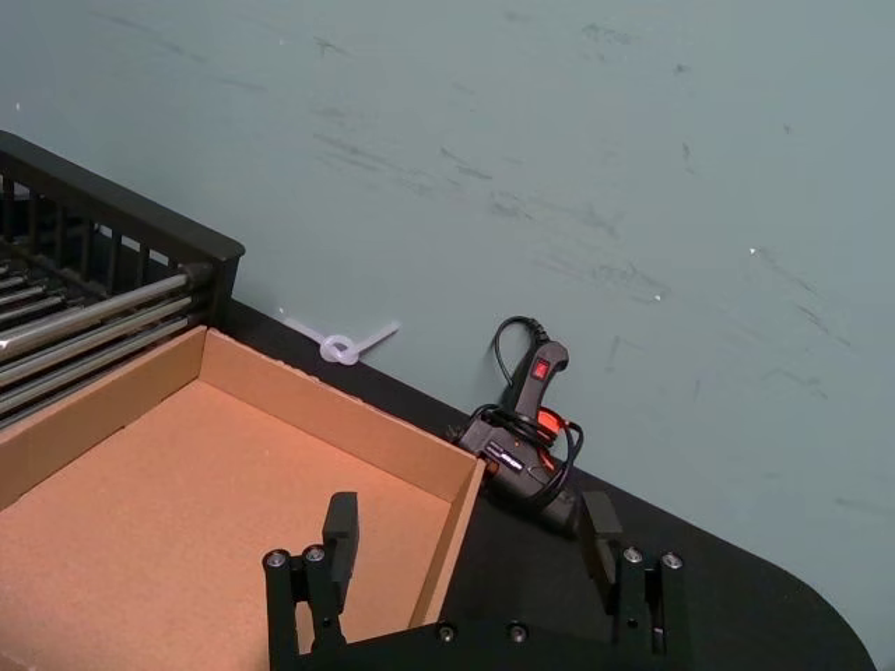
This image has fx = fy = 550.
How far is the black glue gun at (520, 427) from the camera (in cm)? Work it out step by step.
True size ≈ 13.3 cm
Opposite edges: (515, 508), (529, 317)
Size in the image = √((529 - 515)² + (508 - 317)²) = 192 px
Distance from the camera = focal length × true size / size in the image = 550 × 13.3 / 192 = 38.1 cm
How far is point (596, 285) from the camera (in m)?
0.376
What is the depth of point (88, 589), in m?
0.227
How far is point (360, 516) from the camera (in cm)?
31.2
